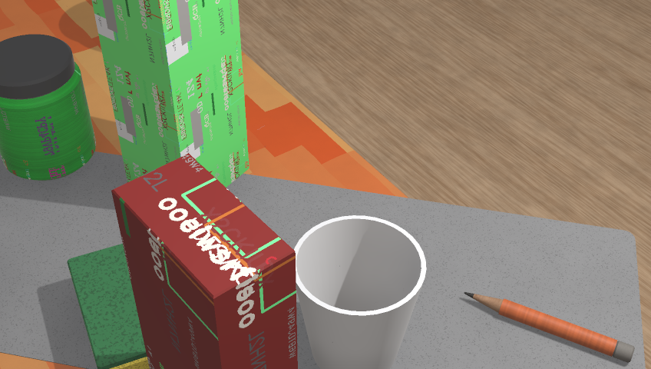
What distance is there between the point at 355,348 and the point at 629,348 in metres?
0.183

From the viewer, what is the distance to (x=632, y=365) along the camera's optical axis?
0.559 metres

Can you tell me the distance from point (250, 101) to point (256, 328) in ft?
1.327

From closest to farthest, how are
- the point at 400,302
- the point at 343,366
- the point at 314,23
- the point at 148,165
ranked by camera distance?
the point at 400,302 < the point at 343,366 < the point at 148,165 < the point at 314,23

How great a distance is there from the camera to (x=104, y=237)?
64.1cm

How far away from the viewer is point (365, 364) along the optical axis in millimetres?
528

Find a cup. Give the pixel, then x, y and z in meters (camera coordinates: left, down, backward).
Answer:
[358,281], at (-0.022, 0.064, -0.568)

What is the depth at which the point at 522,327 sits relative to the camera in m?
0.581

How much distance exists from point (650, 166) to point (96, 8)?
154.6 cm

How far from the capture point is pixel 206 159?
642 millimetres

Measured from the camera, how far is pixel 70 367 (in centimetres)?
55.5

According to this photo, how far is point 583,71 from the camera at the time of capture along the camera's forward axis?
6.969 ft

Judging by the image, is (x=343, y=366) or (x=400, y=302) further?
(x=343, y=366)

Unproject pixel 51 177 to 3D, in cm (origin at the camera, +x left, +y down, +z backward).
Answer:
(21.6, -0.6, -67.8)

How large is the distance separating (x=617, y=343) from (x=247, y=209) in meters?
0.293

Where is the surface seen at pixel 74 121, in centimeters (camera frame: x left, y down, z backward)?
(19.3, -4.9, -66.3)

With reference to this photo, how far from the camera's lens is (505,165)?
1857 millimetres

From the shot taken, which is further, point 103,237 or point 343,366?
point 103,237
